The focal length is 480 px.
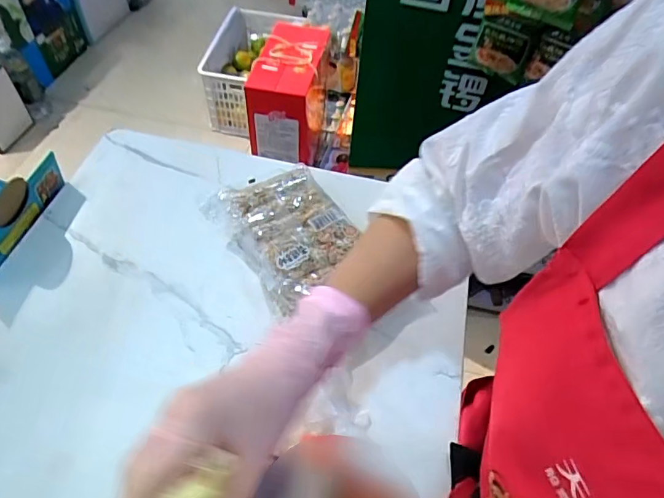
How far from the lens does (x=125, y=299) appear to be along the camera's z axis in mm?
540

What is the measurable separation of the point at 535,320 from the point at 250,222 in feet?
1.200

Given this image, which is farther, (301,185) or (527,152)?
(301,185)

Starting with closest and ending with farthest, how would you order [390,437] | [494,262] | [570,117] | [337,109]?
[570,117] → [494,262] → [390,437] → [337,109]

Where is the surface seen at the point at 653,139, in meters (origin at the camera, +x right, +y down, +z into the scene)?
(0.138, -0.047, 0.206)

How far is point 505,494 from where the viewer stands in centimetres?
26.6

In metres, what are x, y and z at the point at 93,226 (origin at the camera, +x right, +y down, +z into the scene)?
(-0.300, -0.028, 0.601)

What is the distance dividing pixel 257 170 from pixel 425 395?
361 mm

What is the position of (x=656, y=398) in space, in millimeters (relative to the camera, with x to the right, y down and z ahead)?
(126, 58, 186)

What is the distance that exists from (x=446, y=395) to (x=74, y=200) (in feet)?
1.698

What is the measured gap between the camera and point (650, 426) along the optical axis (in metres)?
0.186

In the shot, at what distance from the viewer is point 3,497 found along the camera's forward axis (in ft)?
1.390

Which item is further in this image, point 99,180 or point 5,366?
point 99,180

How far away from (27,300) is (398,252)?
428 millimetres

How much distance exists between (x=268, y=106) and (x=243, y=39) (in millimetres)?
800

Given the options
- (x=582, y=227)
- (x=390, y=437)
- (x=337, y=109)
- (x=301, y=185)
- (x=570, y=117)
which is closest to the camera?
(x=582, y=227)

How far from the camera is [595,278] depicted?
0.220m

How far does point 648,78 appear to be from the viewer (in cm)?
20.2

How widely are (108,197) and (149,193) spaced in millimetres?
52

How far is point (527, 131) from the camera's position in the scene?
0.961 feet

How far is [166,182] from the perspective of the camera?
64.8 centimetres

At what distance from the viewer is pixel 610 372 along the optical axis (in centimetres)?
19.9

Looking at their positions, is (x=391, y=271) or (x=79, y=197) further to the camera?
(x=79, y=197)
